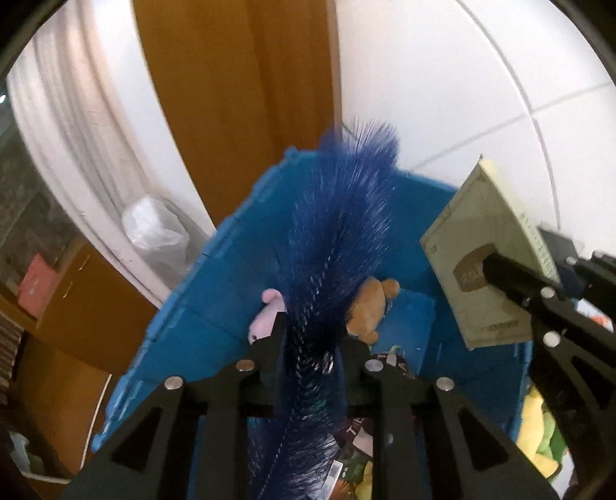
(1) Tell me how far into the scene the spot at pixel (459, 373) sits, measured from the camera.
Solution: The spot at pixel (459, 373) sits about 27.1 cm away.
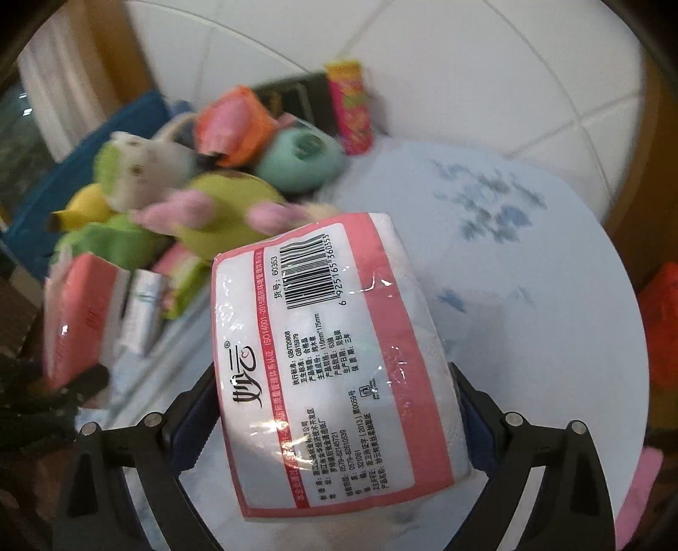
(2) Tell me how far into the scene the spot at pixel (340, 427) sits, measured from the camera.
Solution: The spot at pixel (340, 427) sits about 7.5 cm away.
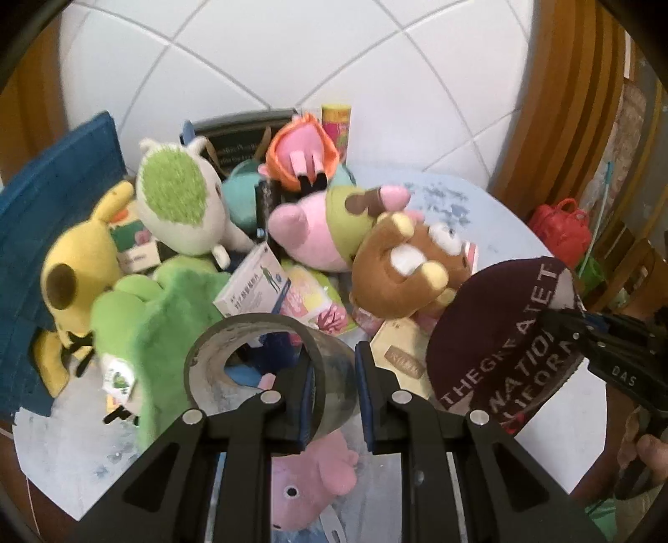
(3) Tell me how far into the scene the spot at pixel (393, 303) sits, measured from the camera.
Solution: The spot at pixel (393, 303) sits about 25.7 cm away.
